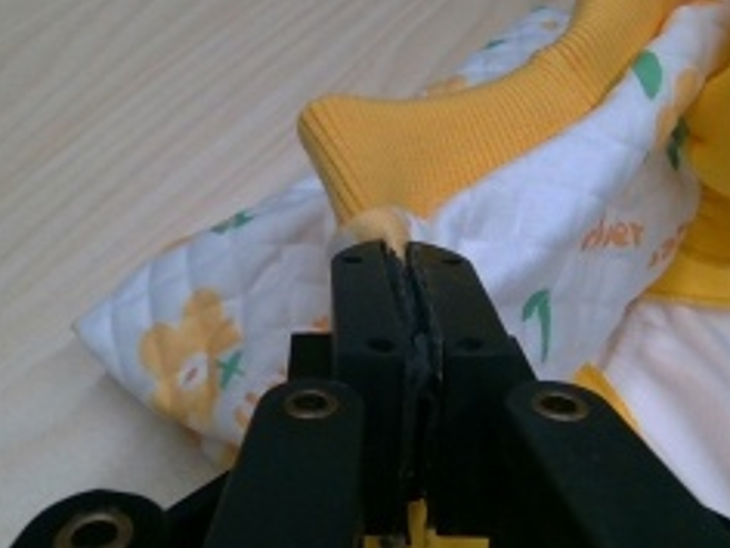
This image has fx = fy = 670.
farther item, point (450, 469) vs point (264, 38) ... Point (264, 38)
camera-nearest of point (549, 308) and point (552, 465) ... Point (552, 465)
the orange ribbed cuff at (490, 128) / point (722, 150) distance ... 7.0 cm
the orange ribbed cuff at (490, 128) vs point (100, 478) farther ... Point (100, 478)
